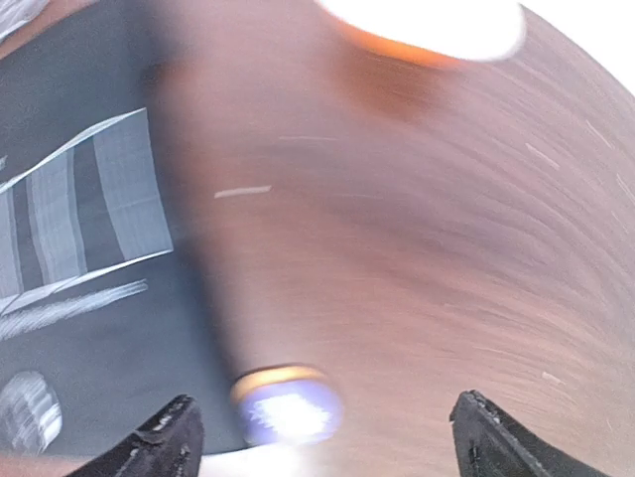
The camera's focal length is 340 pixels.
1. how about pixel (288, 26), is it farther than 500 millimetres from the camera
No.
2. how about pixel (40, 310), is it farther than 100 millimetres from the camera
Yes.
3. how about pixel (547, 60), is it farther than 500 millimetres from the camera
No.
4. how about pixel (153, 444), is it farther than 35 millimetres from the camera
Yes.
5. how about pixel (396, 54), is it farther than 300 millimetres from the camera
No.
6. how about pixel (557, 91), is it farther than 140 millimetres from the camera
Yes.
